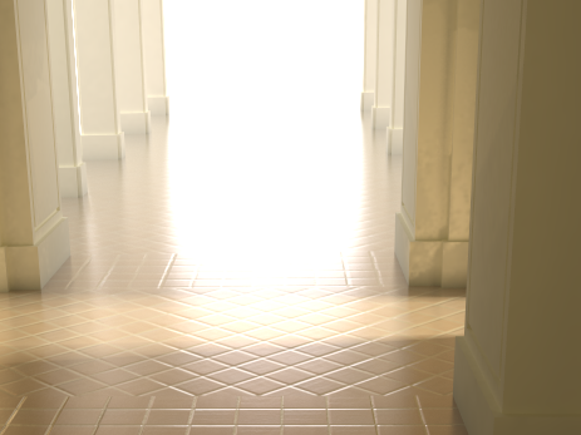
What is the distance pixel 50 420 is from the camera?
7.03 metres

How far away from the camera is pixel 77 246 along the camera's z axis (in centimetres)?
1235

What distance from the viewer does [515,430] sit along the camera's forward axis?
19.5ft

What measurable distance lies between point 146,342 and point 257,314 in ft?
3.94

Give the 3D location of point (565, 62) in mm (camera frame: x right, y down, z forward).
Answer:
(1336, -741, 5641)

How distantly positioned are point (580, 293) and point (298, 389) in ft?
7.93

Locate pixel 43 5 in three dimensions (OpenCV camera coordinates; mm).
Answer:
(-2470, -2090, 11206)

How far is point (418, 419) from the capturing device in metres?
7.04

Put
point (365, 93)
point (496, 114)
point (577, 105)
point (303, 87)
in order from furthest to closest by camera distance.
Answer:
point (303, 87) > point (365, 93) > point (496, 114) > point (577, 105)

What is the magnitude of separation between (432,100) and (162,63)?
56.7 ft

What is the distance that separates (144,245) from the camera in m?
12.4

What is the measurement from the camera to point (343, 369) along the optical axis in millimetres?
8047

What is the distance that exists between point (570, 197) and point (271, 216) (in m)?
8.36

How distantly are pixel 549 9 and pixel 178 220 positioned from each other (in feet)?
28.5

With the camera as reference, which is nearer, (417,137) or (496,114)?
(496,114)

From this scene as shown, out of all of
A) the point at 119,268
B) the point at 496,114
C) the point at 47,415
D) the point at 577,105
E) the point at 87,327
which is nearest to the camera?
the point at 577,105

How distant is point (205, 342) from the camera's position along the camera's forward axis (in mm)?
8706

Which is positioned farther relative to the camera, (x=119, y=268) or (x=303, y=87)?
(x=303, y=87)

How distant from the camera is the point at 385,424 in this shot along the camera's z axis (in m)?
6.95

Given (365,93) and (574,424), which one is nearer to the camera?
(574,424)

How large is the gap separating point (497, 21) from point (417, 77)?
3979 mm

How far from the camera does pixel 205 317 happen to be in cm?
942

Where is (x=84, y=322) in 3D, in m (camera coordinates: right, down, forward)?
(-1.76, 0.90, 9.30)
